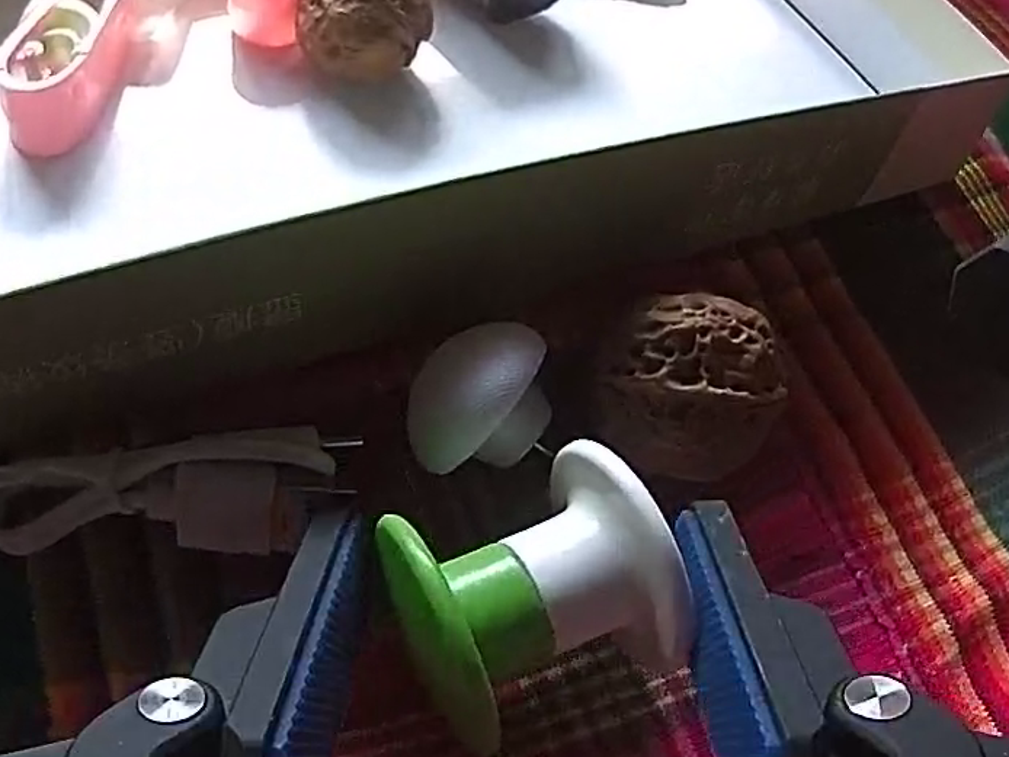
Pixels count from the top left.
Operator: Sweeping your eyes left to right across the picture, which one do you see second, the walnut at (686, 381) or the white mushroom-shaped knob at (476, 385)?
Robot: The walnut.
Operator: If the arm must grab whichever item is horizontally nearer the right edge of the image, which does it take, the green-and-white spool at (534, 596) or the walnut at (686, 381)?
Robot: The walnut.
Operator: A scanner reads this picture one horizontal line at a time, beginning with the bottom line. Which of the white mushroom-shaped knob at (476, 385) or the green-and-white spool at (534, 596) does it reach first?
Robot: The green-and-white spool.
Operator: If pixels are streamed from the bottom row upward, does the green-and-white spool at (534, 596) arrive before the walnut at (686, 381)?
Robot: Yes.
